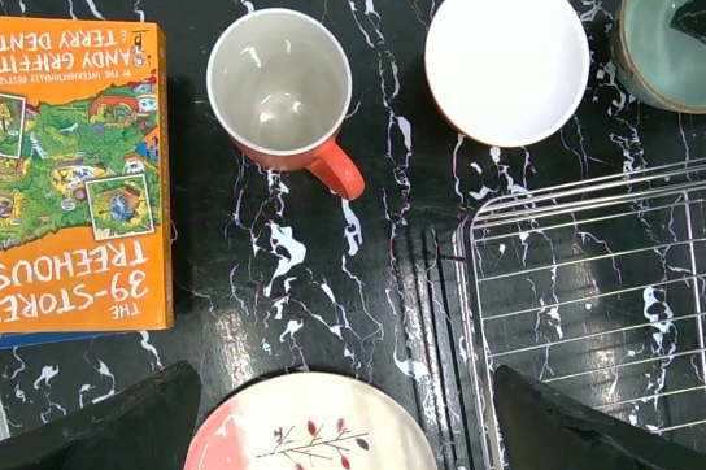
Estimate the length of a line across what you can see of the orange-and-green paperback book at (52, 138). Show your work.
Actual size ~ 19.6 cm
Opposite edges: (49, 19), (58, 331)
Size in pixels = sqrt((58 - 49)**2 + (331 - 19)**2) = 312 px
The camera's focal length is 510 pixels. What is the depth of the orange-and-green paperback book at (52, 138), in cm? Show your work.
Depth = focal length * actual size / size in pixels = 510 * 19.6 / 312 = 32.0 cm
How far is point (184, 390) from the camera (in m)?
0.132
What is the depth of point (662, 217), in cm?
42.5
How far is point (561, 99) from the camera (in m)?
0.359
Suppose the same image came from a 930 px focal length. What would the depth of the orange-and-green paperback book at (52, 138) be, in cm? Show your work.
Depth = focal length * actual size / size in pixels = 930 * 19.6 / 312 = 58.4 cm
